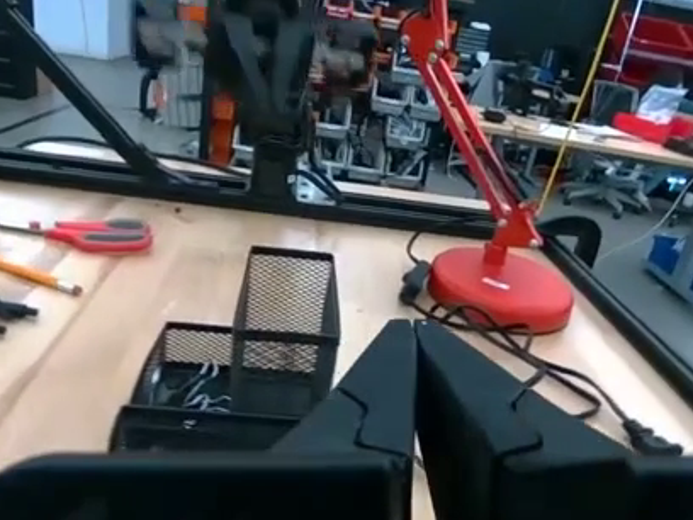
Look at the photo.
Prompt: The spot at pixel column 656, row 213: less than 830 cm from camera? Return a boolean.
Response: True

Prompt: By how much does the camera's distance to the spot at pixel column 549, row 92 exceed its distance to the spot at pixel column 150, row 332? Answer in cm. Roughly is fine.
Response: My estimate is 255 cm.

Prompt: In terms of distance from the camera, does the spot at pixel column 291, row 322 exceed the spot at pixel column 439, row 233? Return a boolean.
Response: False

